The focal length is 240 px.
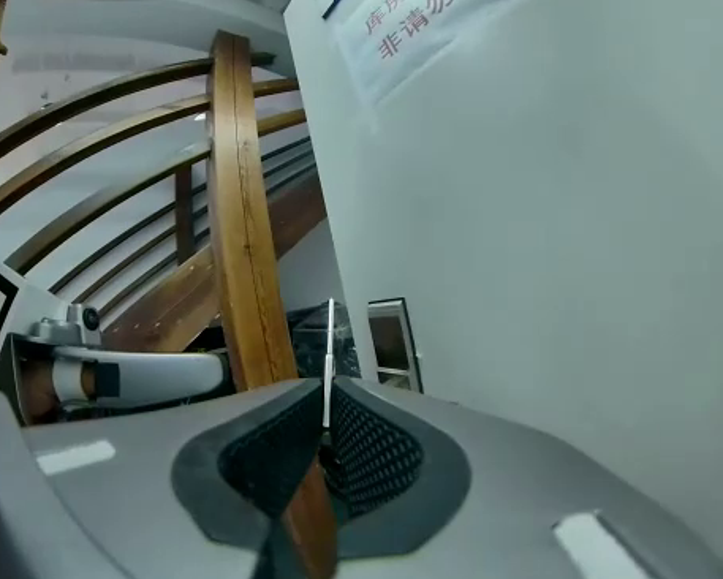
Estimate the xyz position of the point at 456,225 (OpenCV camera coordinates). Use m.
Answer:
(0.107, -0.070, 0.255)

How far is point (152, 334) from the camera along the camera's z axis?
0.52 meters

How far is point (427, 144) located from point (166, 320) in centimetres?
74.7

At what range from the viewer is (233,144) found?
59.9 cm

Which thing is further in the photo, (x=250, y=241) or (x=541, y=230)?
(x=250, y=241)

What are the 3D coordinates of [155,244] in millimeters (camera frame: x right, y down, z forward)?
(-1641, -338, 1484)

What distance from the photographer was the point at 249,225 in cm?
61.7

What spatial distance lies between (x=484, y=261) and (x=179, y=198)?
88.23 inches

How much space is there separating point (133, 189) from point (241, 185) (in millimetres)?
308

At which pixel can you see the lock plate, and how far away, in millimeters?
(393, 340), 343 millimeters

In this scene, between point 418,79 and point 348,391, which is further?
point 418,79

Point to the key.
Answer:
(328, 350)

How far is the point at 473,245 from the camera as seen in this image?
0.805ft

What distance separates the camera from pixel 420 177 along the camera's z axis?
0.28 m

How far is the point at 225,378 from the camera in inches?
4.75

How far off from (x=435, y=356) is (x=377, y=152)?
29.2 centimetres

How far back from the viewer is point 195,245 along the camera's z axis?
1.67m

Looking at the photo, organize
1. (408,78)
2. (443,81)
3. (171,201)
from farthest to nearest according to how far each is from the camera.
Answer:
(171,201)
(408,78)
(443,81)

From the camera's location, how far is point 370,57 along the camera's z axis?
277 mm
